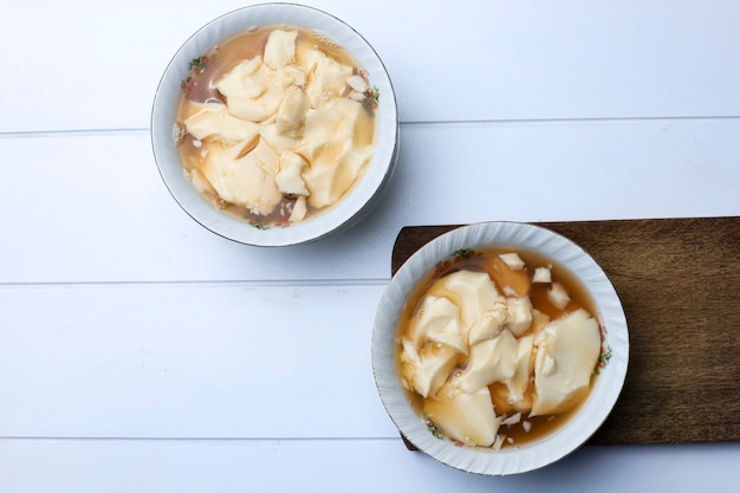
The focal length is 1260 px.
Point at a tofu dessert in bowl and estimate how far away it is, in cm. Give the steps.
Location: (500, 348)
Edge pixels: (382, 400), (618, 298)
Size in pixels = √((618 - 382)² + (400 - 298)²) = 257 px
Physical size ≈ 14.2 cm
Depth = focal length · physical size / size in pixels = 1260 · 14.2 / 257 = 69.6 cm
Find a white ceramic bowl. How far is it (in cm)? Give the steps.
Location: (576, 421)
Edge pixels: (398, 428), (602, 272)
Size in pixels = √((602 - 398)² + (428 - 272)²) = 257 px
Physical size ≈ 14.1 cm
Depth = focal length · physical size / size in pixels = 1260 · 14.1 / 257 = 69.1 cm
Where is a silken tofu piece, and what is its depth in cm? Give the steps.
Location: (335, 149)
Edge pixels: (322, 207), (346, 99)
Size in pixels = √((346 - 322)² + (207 - 99)²) = 111 px
Physical size ≈ 6.3 cm
Depth = focal length · physical size / size in pixels = 1260 · 6.3 / 111 = 71.5 cm
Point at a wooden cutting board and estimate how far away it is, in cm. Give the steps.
Location: (663, 323)
Edge pixels: (583, 221), (739, 439)
Size in pixels = √((739 - 583)² + (439 - 221)²) = 268 px
Physical size ≈ 15.3 cm
Depth = focal length · physical size / size in pixels = 1260 · 15.3 / 268 = 71.9 cm
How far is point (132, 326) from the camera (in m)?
0.759
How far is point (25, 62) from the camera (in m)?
0.779
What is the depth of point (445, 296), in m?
0.701
